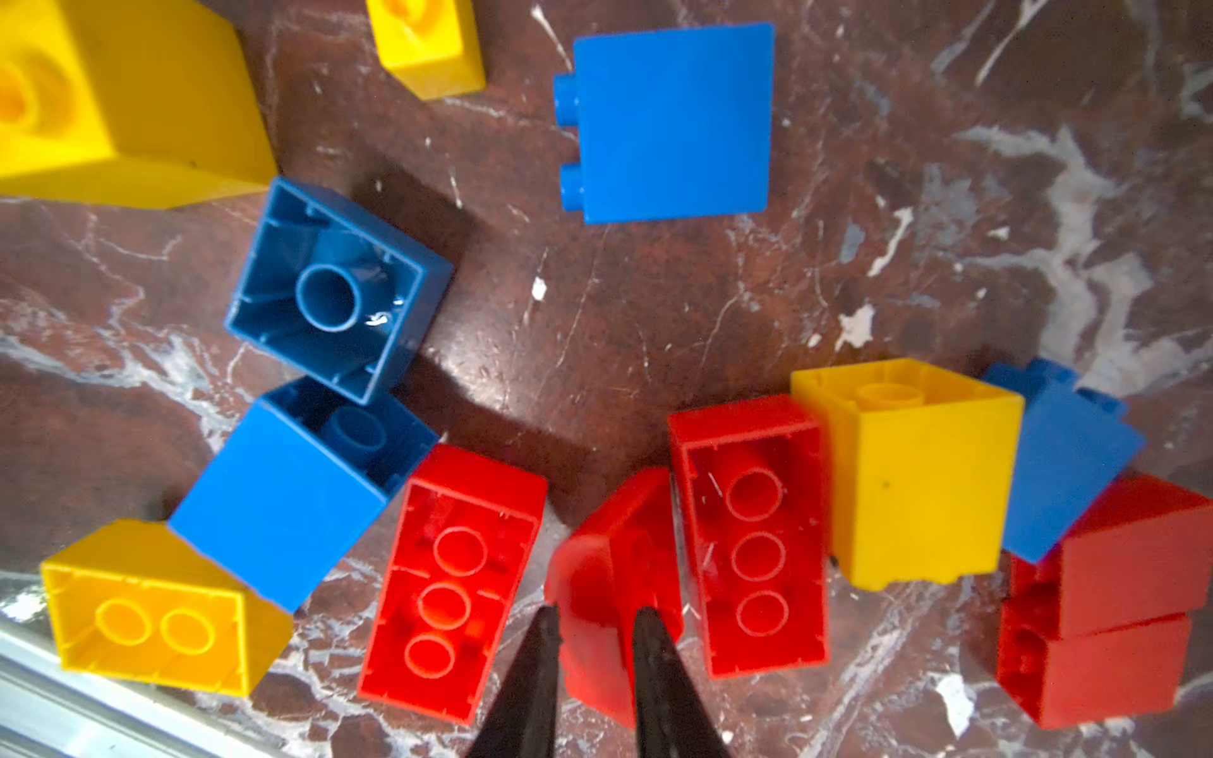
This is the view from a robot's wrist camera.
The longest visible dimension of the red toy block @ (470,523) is 6.6 cm.
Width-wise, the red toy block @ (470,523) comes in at 3.1 cm.
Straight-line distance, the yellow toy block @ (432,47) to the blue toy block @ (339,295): 5.0 cm.
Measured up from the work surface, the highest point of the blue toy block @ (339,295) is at 2.4 cm.
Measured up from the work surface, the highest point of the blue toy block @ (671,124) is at 1.6 cm.
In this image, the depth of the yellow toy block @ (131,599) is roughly 10.8 cm.
